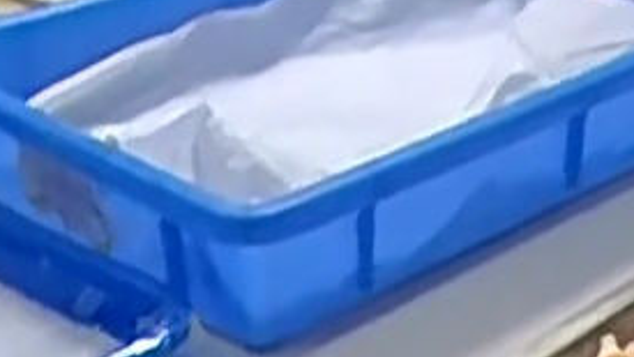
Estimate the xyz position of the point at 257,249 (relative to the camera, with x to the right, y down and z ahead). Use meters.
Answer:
(-0.021, 0.025, 0.506)

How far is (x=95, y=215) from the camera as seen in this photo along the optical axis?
57.3 cm

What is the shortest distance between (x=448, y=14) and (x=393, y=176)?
0.290 meters

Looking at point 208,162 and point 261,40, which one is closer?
point 208,162

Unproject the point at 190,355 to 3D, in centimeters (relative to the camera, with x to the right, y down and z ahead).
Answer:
(-4.5, 6.2, 51.6)

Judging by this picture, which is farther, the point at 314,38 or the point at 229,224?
the point at 314,38

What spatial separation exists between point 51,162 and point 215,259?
0.099 m

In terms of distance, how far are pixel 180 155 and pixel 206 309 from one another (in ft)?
0.186

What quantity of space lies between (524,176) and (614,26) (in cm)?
15.5

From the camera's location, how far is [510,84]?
621mm

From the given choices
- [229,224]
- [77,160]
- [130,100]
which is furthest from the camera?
[130,100]

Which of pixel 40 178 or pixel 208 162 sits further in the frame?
pixel 40 178

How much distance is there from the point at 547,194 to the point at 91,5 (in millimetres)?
238

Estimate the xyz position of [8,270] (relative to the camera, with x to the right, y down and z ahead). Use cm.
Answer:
(-11.7, 3.5, 55.8)

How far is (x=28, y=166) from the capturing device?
592 millimetres

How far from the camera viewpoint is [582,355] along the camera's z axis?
493mm

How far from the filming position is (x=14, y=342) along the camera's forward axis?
524 mm

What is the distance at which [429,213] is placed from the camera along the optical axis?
54.2cm

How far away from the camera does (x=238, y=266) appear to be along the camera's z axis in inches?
20.12

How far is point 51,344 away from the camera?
1.694 feet

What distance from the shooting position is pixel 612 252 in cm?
89.0

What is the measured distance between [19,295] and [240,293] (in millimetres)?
87

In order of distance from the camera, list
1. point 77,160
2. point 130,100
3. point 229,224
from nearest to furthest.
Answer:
point 229,224
point 77,160
point 130,100
